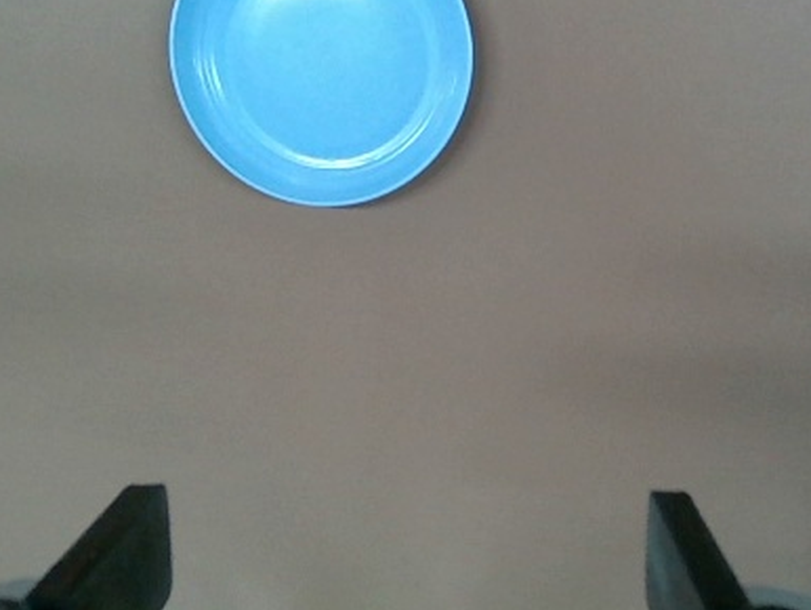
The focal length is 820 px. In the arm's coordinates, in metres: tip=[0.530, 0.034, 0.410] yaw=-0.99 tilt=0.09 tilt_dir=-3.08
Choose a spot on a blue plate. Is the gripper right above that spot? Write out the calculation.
Blue plate: at (322, 43)
Going straight down, the gripper lands at: (475, 184)
Gap right in the picture ~ -0.102 m
Gap up in the picture ~ 0.097 m
Picture right, in the arm's axes = (cos(yaw), sin(yaw)) = (cos(-0.99), sin(-0.99)) = (0.549, -0.836)
Picture up, in the arm's axes = (-sin(yaw), cos(yaw)) = (0.836, 0.549)
Move = gap right * picture right + gap up * picture up = -0.102 * (0.549, -0.836) + 0.097 * (0.836, 0.549) = (0.025, 0.139) m
New position = tip + move = (0.530, 0.034) + (0.025, 0.139) = (0.555, 0.173) m
Length of the move = sqrt(0.025**2 + 0.139**2) = 0.141 m
Lined up (within 0.02 m)? 0.141 >= 0.02, so no
